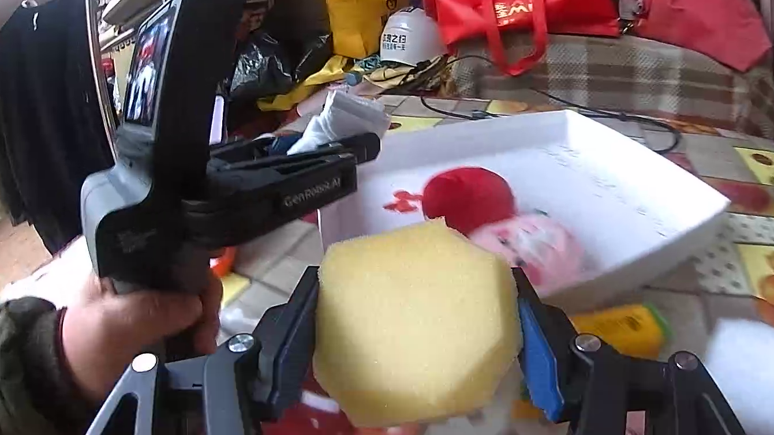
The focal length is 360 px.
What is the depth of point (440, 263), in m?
0.099
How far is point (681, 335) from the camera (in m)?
0.157
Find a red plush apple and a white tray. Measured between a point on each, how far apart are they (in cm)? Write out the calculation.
Red plush apple: pixel (471, 198), depth ≈ 24.1 cm
White tray: pixel (638, 213), depth ≈ 26.8 cm
Gap in the image plane ≈ 15.8 cm
Depth gap = 26.8 − 24.1 = 2.7 cm
Distance = √(gap in the image plane² + depth gap²) = √(15.8² + 2.7²) = 16.0 cm
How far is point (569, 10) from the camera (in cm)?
57.6
